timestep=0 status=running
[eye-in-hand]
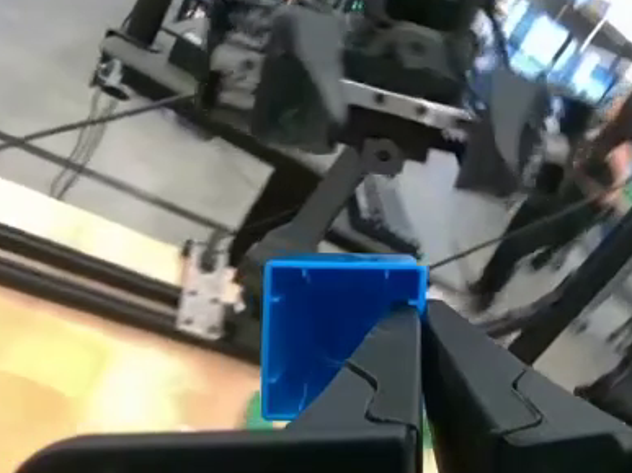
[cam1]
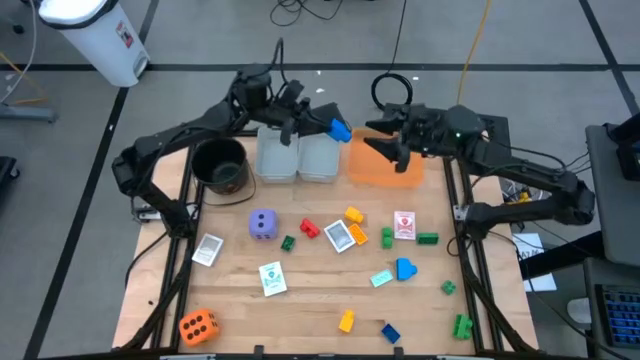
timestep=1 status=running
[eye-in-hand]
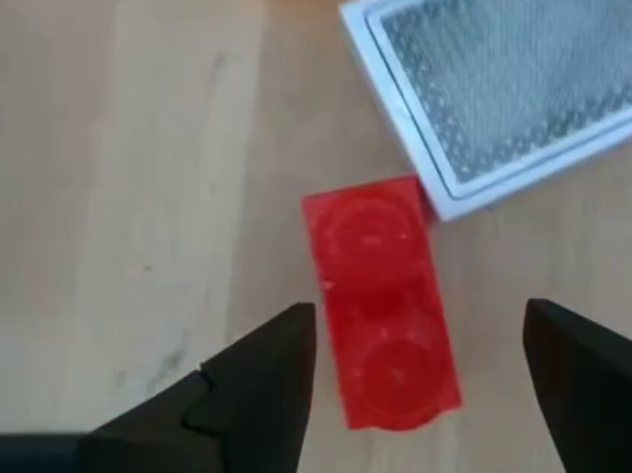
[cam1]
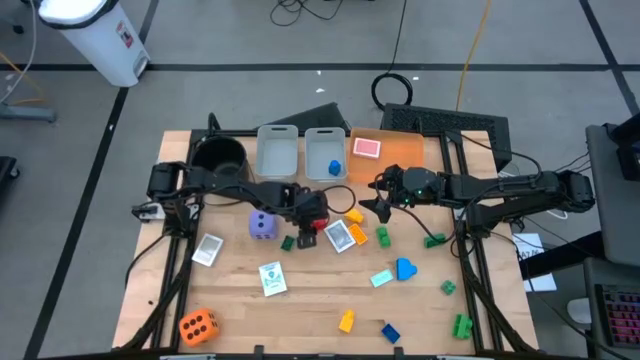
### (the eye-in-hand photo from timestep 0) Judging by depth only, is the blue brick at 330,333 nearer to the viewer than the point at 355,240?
yes

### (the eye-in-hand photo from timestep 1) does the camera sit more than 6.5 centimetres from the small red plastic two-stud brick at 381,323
yes

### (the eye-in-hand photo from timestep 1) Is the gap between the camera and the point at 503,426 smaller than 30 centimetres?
yes

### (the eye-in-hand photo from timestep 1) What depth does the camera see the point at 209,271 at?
16.2 centimetres

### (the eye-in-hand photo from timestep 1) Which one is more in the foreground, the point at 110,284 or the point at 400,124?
the point at 400,124

